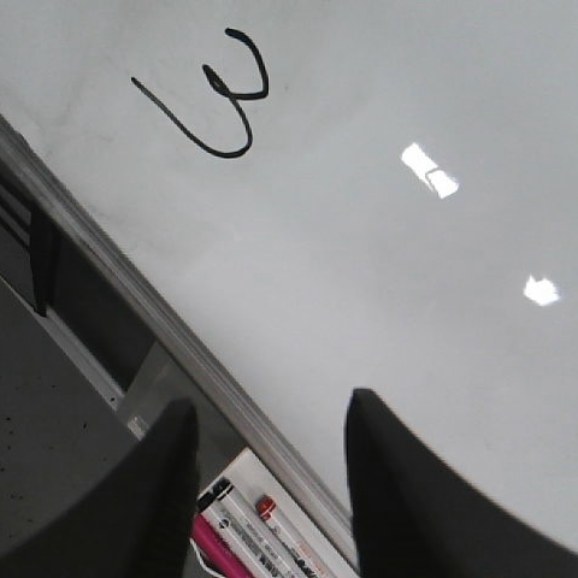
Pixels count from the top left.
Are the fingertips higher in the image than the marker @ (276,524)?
Yes.
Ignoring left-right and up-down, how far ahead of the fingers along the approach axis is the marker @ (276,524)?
0.263 m or so.
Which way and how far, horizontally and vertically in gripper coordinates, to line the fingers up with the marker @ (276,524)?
Move the gripper 0.003 m to the right and 0.269 m down.
